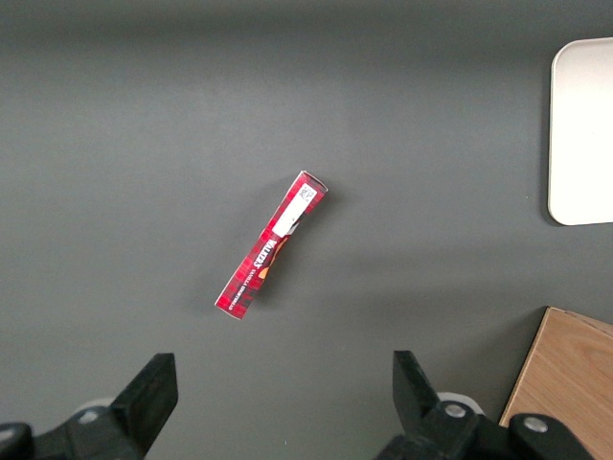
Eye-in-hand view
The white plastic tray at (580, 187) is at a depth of 56 centimeters.
